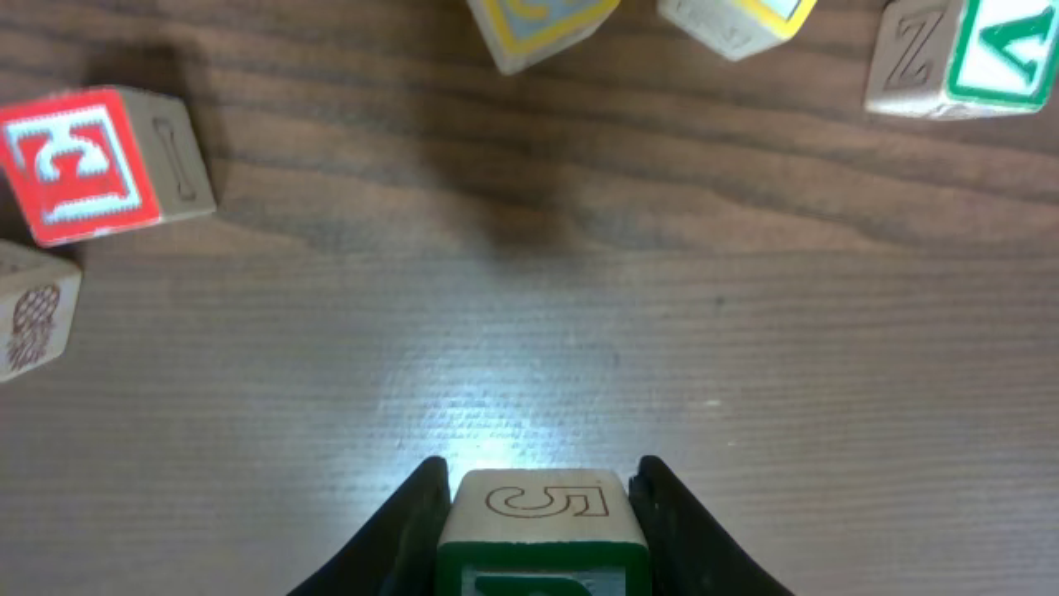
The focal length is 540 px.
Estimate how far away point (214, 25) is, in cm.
14.1
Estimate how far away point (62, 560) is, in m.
0.174
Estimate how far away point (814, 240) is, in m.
0.172
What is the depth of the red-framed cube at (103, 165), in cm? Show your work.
True span ~ 3.0 cm
Edge pixels: (87, 90), (118, 230)
Apparent span = sqrt((118 - 87)**2 + (230 - 90)**2) = 143 px
Depth = focal length * true span / apparent span = 540 * 3.0 / 143 = 11.3 cm
